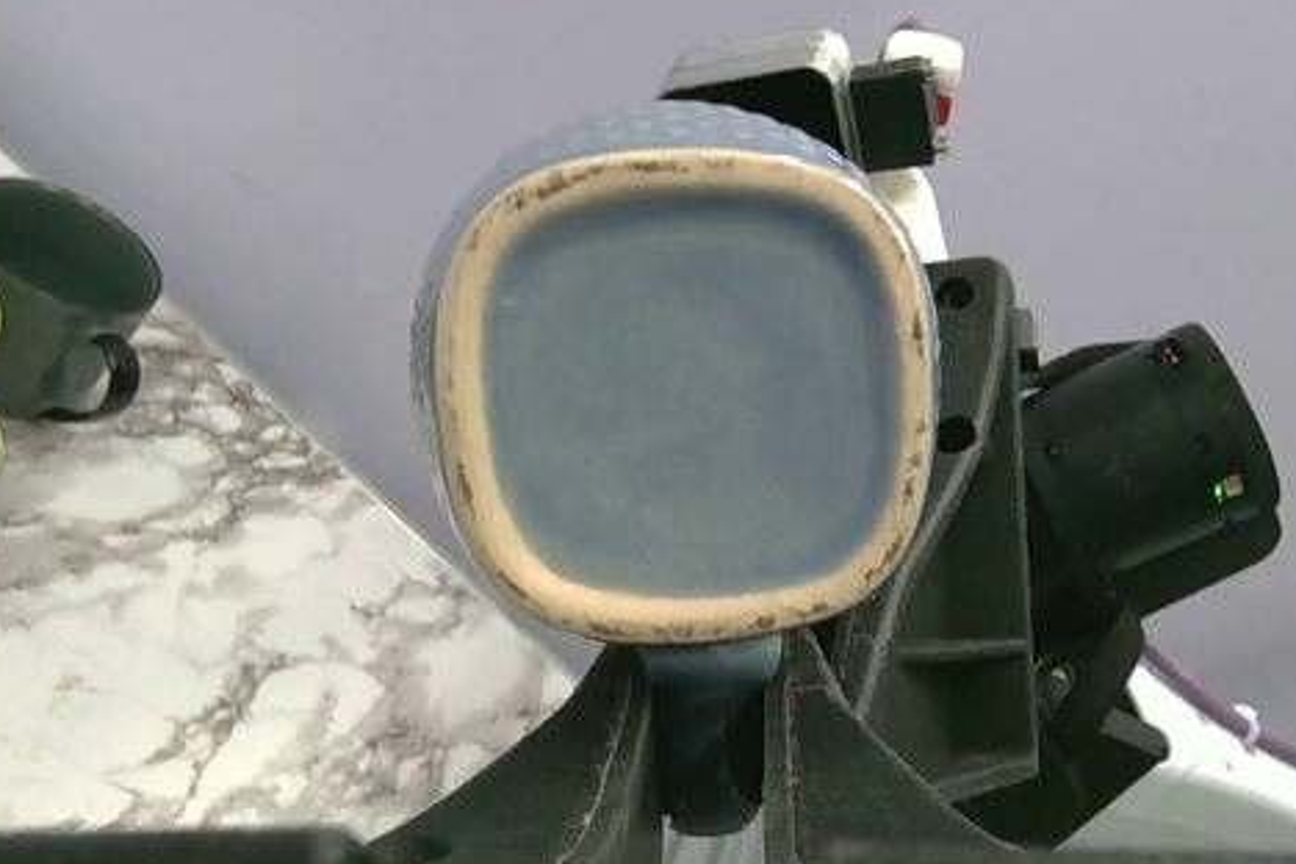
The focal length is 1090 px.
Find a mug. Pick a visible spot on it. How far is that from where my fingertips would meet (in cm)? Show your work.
Where the fingertips would meet: pixel (722, 648), depth ≈ 14.9 cm
Mug: pixel (81, 297), depth ≈ 55.4 cm
Forward = object depth - fingertip depth = 55.4 - 14.9 = 40.5 cm
Right of the fingertips ≈ -34.8 cm
Down from the fingertips ≈ -12.9 cm
Straight-line distance = √(forward² + right² + down²) = √(40.5² + (-34.8)² + (-12.9)²) = 54.9 cm
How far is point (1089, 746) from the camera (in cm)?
32.2
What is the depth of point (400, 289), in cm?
71.2
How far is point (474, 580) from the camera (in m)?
0.730
